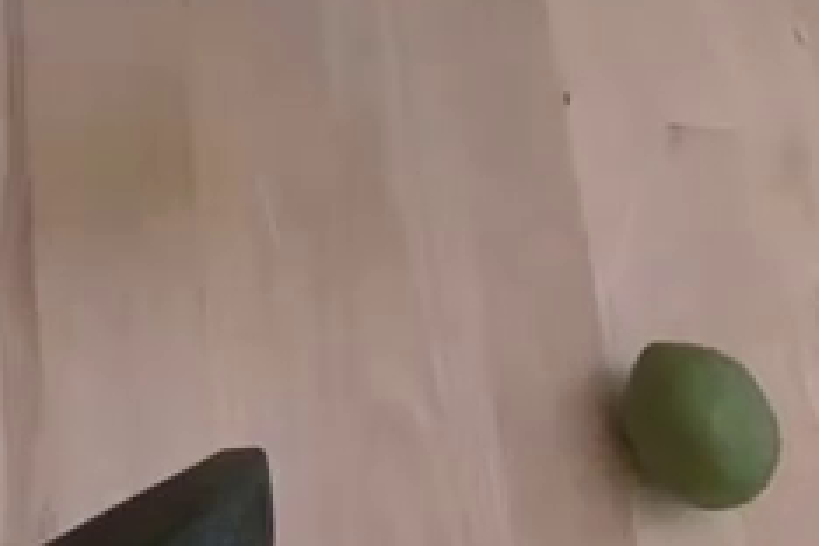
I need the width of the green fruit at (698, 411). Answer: Around 5.0cm
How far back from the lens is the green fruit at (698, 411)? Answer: Around 37.1cm
